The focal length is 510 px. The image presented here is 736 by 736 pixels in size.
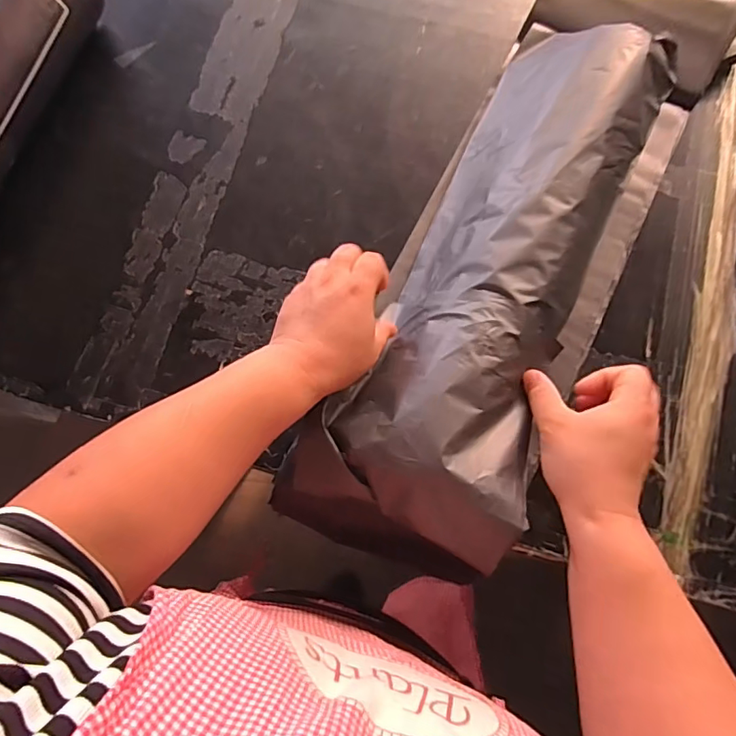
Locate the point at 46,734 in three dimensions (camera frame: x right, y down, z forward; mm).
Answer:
(-117, 133, 170)

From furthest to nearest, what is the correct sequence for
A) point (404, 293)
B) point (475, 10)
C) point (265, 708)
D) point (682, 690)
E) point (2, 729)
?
point (475, 10) → point (404, 293) → point (682, 690) → point (265, 708) → point (2, 729)

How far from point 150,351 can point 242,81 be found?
34.4 cm

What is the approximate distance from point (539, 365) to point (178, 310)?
355 mm

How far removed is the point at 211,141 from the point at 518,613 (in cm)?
67.0

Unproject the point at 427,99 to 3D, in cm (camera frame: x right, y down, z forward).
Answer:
(6.3, -31.0, 61.6)

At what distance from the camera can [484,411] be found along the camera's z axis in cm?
41.1

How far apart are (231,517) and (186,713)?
3.646ft

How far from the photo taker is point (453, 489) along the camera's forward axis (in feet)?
1.261

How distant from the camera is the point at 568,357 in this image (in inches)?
20.78

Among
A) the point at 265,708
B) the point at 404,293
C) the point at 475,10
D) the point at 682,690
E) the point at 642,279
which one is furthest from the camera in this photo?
the point at 475,10

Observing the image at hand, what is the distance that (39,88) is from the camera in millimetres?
534

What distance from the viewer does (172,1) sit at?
63.1 cm

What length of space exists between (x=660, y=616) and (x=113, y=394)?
48.0 centimetres

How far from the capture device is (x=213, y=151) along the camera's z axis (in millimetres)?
580

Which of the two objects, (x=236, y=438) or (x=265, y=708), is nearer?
(x=265, y=708)

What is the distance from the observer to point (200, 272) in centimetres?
53.9

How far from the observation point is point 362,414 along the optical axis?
421 mm

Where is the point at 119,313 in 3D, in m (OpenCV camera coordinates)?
(-0.263, -0.057, 0.516)

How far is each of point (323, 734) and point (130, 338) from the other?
0.418 metres

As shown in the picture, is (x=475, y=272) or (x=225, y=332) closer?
(x=475, y=272)

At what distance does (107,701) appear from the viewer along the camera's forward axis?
18.3 cm

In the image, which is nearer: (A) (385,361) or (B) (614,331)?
(A) (385,361)
